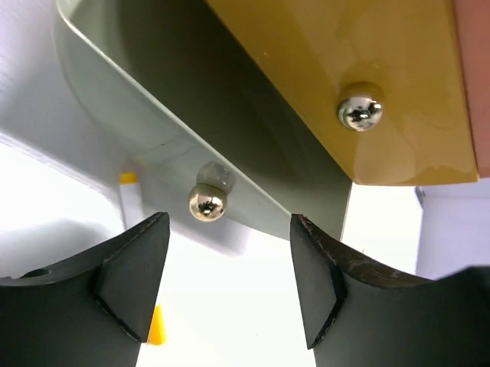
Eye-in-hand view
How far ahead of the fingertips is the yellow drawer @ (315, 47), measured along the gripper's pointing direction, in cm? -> 4.7 cm.
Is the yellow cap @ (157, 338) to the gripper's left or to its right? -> Left.
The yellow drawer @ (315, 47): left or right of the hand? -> Right.
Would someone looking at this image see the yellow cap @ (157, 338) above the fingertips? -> No.
